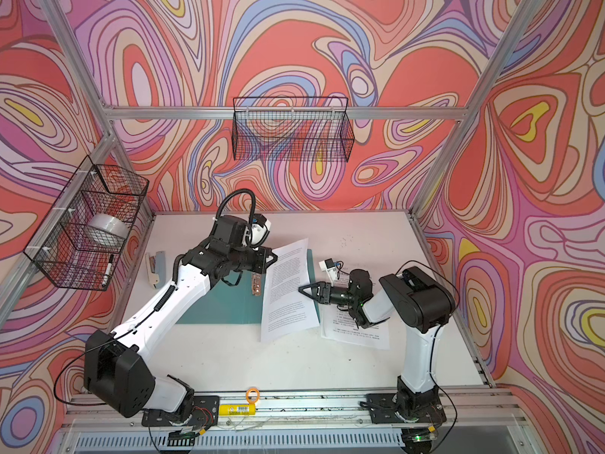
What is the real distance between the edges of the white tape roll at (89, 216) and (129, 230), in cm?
11.8
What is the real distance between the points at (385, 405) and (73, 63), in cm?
128.5
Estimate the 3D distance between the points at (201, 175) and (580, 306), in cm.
116.9
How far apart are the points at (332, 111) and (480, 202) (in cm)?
55.6
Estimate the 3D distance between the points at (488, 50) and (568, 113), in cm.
32.3
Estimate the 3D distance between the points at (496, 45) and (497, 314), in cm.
78.2
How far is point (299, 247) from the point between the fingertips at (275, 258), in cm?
13.5
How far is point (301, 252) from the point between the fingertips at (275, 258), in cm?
14.2
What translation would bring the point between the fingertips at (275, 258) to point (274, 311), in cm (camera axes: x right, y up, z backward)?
-0.2, -17.1, -7.3
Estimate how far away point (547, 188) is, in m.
0.668
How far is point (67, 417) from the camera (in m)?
0.739
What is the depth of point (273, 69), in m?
0.857
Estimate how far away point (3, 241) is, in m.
0.581
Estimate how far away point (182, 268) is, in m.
0.536
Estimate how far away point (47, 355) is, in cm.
68.7
